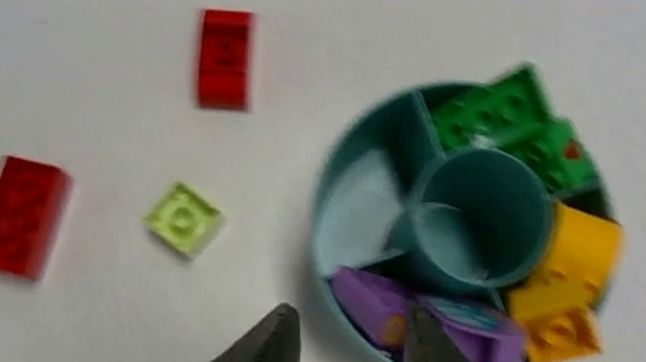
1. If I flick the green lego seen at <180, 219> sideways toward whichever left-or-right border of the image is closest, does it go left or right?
Left
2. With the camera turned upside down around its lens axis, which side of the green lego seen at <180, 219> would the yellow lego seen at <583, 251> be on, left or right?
Left
